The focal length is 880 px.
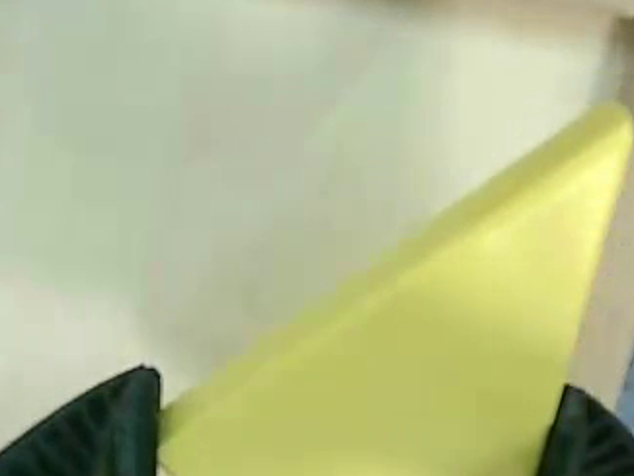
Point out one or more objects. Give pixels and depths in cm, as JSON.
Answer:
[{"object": "tilted yellow triangle", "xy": [416, 424], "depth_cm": 11.0}]

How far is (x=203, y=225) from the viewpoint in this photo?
0.442ft

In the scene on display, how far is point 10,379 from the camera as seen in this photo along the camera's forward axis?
142 mm

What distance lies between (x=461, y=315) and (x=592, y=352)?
0.122 feet

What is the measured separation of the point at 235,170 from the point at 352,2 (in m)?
0.030

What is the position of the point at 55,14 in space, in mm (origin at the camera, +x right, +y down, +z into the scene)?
(-39, -33, 127)

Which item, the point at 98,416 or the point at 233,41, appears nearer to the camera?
the point at 98,416

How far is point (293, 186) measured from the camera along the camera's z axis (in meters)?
0.133

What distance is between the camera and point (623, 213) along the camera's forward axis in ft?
0.420

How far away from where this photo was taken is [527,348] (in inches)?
4.23

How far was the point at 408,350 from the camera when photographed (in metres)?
0.107

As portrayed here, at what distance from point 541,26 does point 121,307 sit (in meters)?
0.075

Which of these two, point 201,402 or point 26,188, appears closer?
point 201,402

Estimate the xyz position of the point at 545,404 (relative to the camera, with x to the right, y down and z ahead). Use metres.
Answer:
(0.027, 0.020, 0.110)

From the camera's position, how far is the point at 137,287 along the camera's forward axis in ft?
0.451

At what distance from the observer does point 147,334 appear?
140 mm

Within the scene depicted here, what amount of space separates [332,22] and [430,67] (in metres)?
0.015
